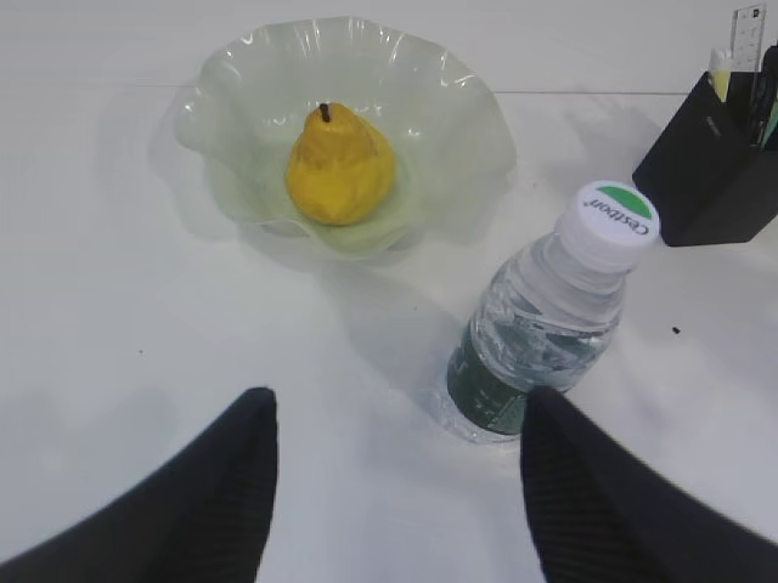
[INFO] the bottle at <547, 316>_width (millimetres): 55
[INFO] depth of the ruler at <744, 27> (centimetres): 38.9
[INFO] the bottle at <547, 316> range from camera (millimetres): 242
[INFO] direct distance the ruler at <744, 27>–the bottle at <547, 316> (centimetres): 28.3
